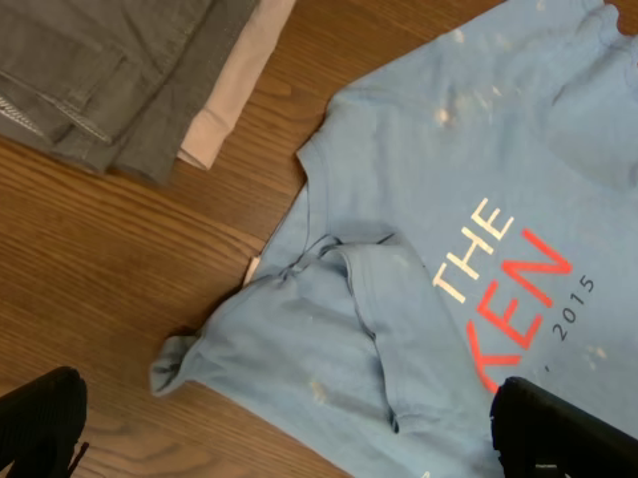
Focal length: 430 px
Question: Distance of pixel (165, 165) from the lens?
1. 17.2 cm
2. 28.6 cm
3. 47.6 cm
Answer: 2. 28.6 cm

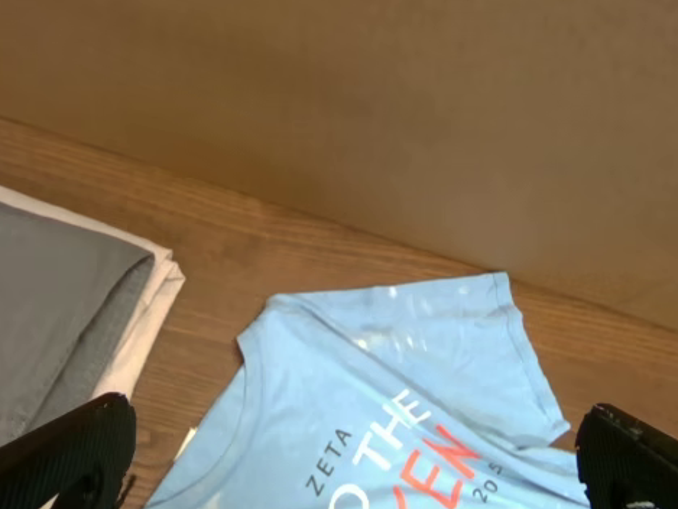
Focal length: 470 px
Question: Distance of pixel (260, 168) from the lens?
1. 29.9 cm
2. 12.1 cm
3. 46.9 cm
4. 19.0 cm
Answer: 3. 46.9 cm

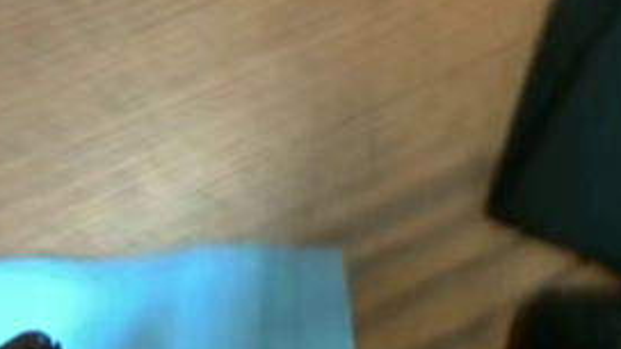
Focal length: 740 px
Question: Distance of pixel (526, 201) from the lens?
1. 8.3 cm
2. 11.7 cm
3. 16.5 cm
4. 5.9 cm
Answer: 3. 16.5 cm

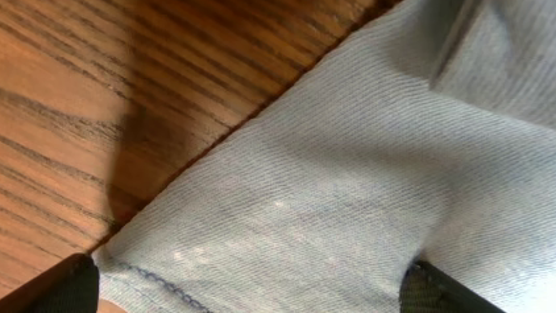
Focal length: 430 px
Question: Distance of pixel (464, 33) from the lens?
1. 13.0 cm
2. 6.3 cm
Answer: 2. 6.3 cm

